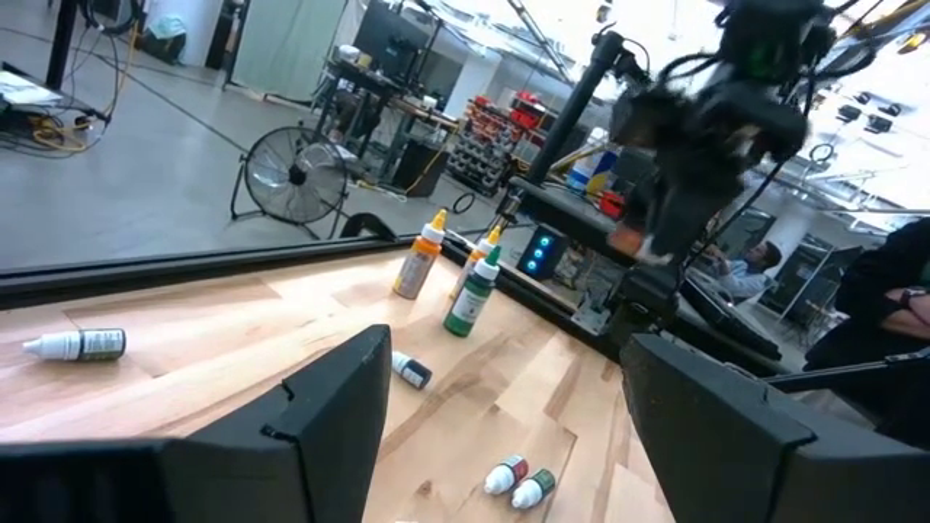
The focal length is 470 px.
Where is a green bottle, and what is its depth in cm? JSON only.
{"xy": [468, 297], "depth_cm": 57.3}
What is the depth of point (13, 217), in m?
1.854
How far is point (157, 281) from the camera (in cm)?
41.6
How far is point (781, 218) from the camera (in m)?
4.099
